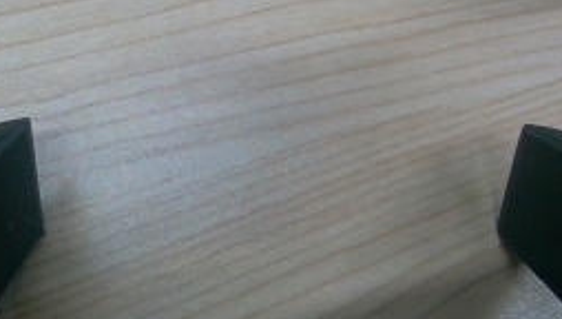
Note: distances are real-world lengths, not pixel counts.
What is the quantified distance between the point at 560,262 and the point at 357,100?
54mm

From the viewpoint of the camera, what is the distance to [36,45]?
11.2 centimetres

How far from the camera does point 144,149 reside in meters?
0.11

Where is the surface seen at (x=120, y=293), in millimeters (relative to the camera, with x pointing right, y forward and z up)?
(-32, 96, -27)

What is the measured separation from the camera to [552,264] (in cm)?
8.1

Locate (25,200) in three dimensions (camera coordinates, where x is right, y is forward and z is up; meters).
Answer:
(-0.045, 0.081, -0.007)

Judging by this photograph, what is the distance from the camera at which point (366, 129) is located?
115 millimetres

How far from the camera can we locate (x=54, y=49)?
0.11m

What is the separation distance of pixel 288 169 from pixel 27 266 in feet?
0.20

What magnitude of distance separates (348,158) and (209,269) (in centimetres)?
3.9

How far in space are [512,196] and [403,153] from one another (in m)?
0.02

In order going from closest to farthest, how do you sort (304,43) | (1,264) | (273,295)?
(1,264) → (273,295) → (304,43)

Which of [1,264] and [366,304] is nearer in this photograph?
[1,264]

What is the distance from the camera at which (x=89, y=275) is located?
98mm

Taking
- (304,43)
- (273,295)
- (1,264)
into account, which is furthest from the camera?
(304,43)

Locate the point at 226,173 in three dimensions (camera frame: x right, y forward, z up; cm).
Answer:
(-1.2, 10.7, -0.3)

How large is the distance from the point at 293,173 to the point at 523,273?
5.4 cm

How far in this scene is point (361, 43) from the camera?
0.415 ft

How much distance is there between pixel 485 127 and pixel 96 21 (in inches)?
3.97

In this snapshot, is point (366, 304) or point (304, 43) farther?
point (304, 43)

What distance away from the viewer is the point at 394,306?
0.10 meters

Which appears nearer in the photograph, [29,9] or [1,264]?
[1,264]

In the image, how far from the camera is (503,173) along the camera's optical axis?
118mm
